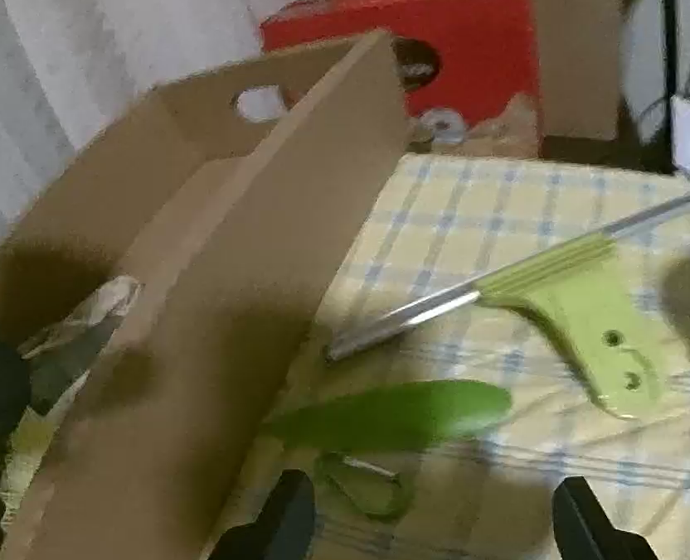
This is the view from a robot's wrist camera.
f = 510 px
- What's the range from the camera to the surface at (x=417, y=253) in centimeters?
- 29.2 centimetres.
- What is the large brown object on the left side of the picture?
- An open cardboard box
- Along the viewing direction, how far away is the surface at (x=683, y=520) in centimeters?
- 14.6 centimetres.
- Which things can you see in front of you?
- A cardboard box, a squeegee, a long green object, a green clip, a checked cloth and a red box in the background.
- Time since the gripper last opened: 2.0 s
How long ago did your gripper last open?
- 2.0 s
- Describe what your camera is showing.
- A squeegee, a long green object and a green carabiner-like clip lie on a yellow and blue checked cloth beside an open cardboard box, with your two dark gripper fingers at the bottom edge.
